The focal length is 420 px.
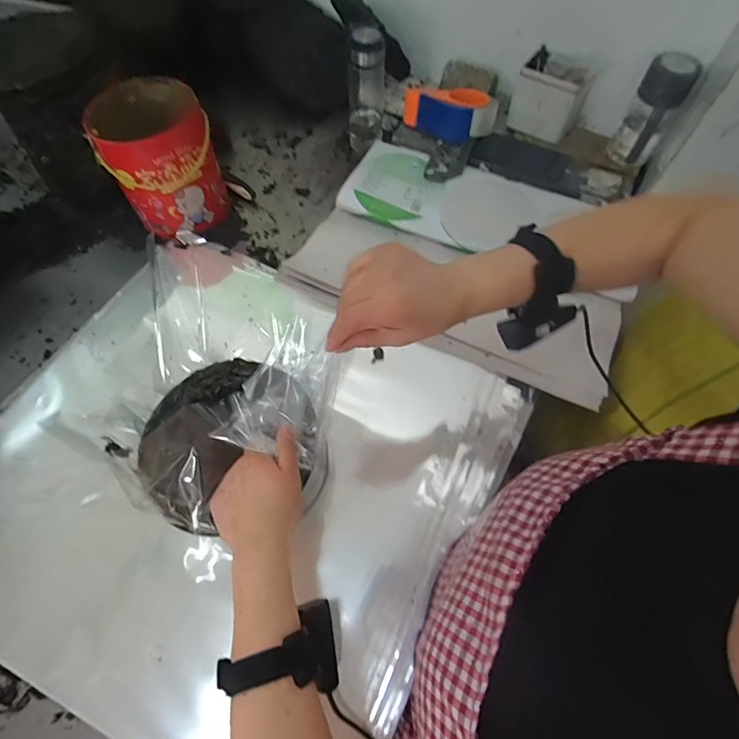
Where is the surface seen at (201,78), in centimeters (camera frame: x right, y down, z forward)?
(-33.6, -58.2, 84.8)

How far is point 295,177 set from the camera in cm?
84.0

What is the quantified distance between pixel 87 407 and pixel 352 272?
1.421ft

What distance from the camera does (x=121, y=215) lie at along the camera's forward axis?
0.764m

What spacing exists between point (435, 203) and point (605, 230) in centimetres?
45.3

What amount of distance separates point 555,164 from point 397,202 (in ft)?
1.061

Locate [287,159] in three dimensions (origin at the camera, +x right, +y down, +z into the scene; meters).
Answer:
(-0.168, -0.429, 0.864)

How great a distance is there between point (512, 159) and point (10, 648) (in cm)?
101.3

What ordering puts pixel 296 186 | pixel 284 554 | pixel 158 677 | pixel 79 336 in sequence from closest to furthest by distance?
pixel 284 554 → pixel 158 677 → pixel 79 336 → pixel 296 186

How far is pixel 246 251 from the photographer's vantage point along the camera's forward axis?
736mm

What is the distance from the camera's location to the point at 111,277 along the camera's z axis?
27.99 inches

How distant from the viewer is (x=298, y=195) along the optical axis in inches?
32.20

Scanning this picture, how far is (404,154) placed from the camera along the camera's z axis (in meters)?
0.825

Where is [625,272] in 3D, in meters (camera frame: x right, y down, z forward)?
(0.216, -0.081, 0.357)

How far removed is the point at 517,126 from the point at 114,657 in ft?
3.403

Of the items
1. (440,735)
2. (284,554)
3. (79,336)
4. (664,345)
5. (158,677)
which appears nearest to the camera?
(440,735)

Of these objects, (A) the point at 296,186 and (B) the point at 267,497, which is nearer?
(B) the point at 267,497

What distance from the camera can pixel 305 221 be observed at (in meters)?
0.794

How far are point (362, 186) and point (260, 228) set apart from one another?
0.661 ft

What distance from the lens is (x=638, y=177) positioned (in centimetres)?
80.4

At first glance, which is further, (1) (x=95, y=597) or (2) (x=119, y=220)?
(2) (x=119, y=220)

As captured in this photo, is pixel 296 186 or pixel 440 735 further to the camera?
pixel 296 186

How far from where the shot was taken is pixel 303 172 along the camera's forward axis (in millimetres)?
849
